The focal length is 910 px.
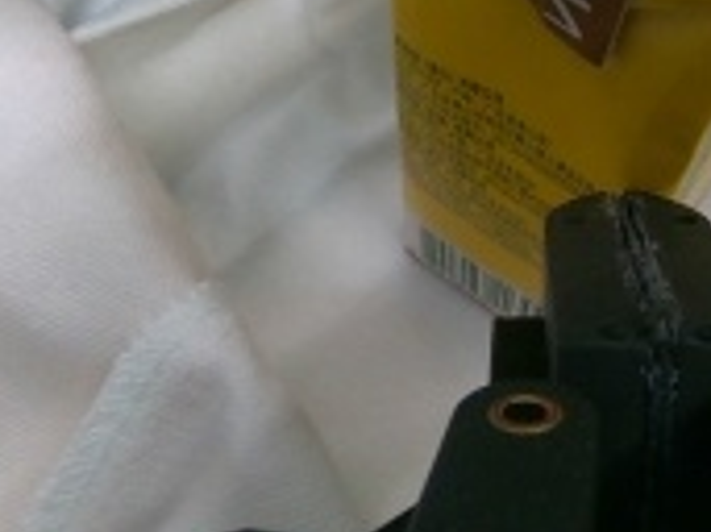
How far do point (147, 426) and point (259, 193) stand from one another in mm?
67

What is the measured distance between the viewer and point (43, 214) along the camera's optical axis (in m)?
0.130

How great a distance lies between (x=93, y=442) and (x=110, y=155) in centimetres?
4.1

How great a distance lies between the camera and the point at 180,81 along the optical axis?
0.593 ft

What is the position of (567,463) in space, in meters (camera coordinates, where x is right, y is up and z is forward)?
(0.015, -0.014, 0.064)

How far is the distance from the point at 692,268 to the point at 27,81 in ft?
0.336

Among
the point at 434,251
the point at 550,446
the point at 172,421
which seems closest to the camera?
the point at 550,446

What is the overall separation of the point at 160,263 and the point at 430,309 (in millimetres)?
60

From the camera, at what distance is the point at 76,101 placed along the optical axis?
0.142 m

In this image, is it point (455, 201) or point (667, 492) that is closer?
point (667, 492)

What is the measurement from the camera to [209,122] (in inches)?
7.23

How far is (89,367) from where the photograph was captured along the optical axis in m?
0.124

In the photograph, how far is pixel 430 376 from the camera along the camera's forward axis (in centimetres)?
16.6

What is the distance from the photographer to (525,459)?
66 millimetres

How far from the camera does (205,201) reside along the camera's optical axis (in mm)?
178

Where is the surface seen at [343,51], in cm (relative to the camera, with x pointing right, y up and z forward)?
(-0.2, 4.4, 18.7)

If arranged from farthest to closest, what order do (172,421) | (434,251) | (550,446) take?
1. (434,251)
2. (172,421)
3. (550,446)

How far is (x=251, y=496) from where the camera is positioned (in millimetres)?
118

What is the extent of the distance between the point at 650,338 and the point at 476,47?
3.6cm

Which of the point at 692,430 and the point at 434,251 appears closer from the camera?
the point at 692,430

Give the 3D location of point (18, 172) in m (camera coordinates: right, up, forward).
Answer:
(-0.045, 0.013, 0.133)

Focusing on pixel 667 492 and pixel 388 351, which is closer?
pixel 667 492

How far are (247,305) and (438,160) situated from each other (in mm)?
58
